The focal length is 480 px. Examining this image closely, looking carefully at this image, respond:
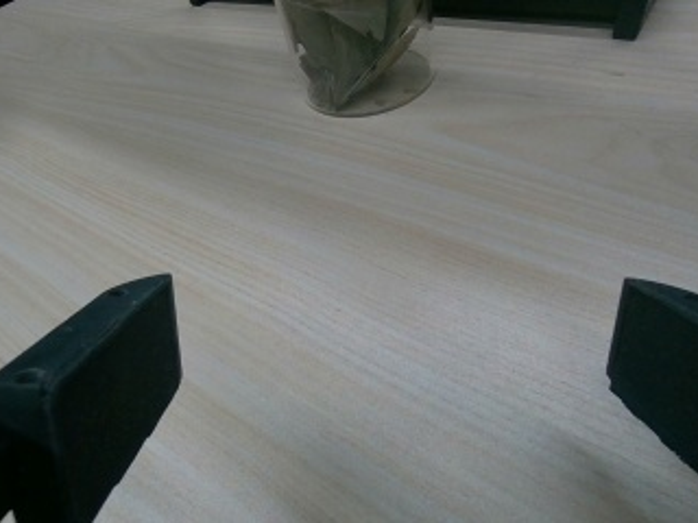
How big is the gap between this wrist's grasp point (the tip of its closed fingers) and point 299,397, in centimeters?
4.1

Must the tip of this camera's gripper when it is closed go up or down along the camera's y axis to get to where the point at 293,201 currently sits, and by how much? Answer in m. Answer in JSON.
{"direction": "up", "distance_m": 0.029}

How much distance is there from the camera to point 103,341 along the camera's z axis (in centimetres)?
6.4

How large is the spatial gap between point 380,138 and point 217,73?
0.126 metres

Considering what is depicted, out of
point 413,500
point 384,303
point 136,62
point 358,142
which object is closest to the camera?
point 413,500

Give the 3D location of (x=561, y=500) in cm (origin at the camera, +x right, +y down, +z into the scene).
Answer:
(4.6, 5.1, 10.1)

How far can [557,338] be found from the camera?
0.125 m

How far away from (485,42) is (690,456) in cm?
21.3

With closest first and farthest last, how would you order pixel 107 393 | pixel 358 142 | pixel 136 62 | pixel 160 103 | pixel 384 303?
pixel 107 393
pixel 384 303
pixel 358 142
pixel 160 103
pixel 136 62

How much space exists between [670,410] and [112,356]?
0.086m

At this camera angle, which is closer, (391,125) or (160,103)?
(391,125)

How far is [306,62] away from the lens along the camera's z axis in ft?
0.672

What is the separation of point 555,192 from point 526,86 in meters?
0.068

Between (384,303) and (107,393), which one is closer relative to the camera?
(107,393)

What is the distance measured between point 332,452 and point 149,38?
1.051ft

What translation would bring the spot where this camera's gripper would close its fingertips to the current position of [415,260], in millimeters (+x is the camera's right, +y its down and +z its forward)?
(12, -7, 39)

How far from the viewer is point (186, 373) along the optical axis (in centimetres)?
14.0

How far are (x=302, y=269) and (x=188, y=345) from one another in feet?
0.141

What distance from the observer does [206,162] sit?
212 mm

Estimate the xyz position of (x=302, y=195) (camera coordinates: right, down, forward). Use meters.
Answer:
(-0.018, -0.026, 0.184)

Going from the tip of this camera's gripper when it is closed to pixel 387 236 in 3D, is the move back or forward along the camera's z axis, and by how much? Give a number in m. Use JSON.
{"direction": "forward", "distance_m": 0.048}

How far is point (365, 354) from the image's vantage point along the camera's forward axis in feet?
0.436

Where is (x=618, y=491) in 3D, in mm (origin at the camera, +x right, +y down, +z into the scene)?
(57, 49, 100)

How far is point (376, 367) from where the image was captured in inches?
5.10

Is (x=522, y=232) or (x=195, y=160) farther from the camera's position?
(x=195, y=160)

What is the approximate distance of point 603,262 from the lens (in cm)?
13.8

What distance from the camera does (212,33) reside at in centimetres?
30.8
